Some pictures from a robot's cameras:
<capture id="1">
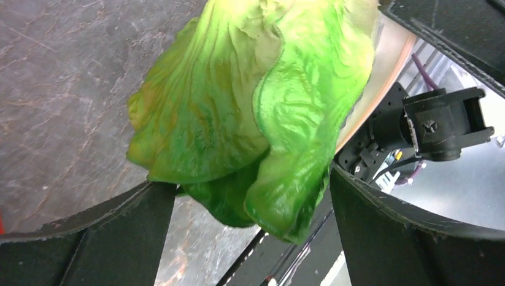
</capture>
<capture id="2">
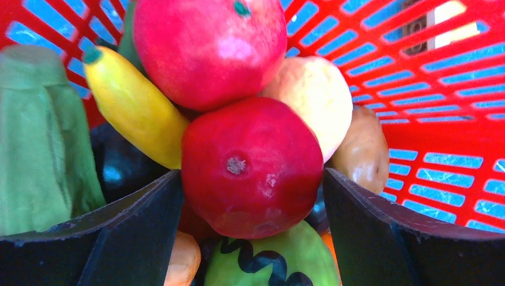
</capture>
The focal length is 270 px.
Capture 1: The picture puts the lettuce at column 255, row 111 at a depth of 3.6 in.
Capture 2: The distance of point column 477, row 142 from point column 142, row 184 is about 9.1 in.
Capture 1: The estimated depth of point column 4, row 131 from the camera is 10.3 in.
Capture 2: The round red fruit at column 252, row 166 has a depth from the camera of 4.3 in.
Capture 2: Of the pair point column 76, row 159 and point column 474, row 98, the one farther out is point column 474, row 98.
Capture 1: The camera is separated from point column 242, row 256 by 13.3 in.
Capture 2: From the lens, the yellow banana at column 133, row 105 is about 4.8 in away.
